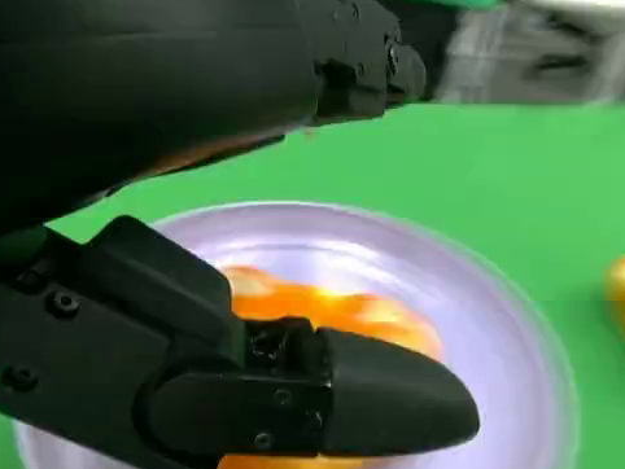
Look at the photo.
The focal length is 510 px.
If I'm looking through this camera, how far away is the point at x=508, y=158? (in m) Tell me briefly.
Around 0.431 m.
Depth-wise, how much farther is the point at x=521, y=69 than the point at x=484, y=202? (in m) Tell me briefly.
Just about 2.985 m.
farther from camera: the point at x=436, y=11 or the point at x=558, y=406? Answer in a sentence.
The point at x=436, y=11 is farther.
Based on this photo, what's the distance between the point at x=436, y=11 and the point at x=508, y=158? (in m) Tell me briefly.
0.536 m or so.
